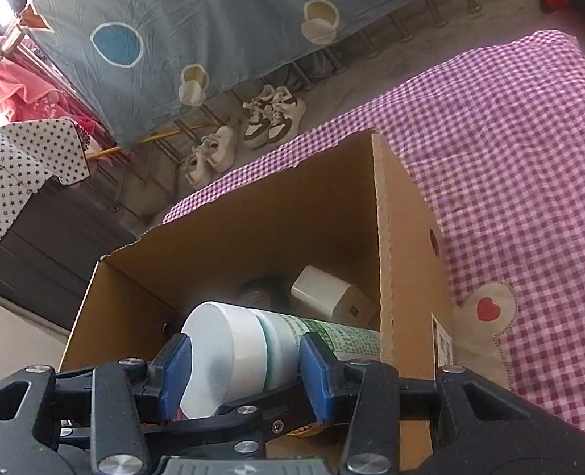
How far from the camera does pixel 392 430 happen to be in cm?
6.8

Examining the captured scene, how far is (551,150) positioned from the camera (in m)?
0.28

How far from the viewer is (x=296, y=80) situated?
153.6cm

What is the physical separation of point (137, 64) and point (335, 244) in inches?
57.46

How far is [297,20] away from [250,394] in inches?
56.04

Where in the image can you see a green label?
[329,337]

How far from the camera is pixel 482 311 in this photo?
25.4cm

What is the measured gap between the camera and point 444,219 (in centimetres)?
31.4

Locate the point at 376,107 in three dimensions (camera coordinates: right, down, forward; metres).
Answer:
(0.092, -0.139, 0.437)

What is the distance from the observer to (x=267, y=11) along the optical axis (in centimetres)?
129.4

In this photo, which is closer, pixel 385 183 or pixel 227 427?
pixel 227 427

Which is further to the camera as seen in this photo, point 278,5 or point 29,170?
point 278,5

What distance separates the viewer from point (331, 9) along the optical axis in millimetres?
1278

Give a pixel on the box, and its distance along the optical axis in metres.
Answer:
(397, 252), 0.196 metres

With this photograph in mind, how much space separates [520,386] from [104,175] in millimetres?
1978

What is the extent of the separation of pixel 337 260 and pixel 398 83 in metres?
1.10

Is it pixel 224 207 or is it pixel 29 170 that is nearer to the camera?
pixel 224 207

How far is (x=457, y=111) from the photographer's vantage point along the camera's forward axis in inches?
14.24

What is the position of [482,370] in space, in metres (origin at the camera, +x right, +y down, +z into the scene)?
(0.117, 0.079, 0.232)
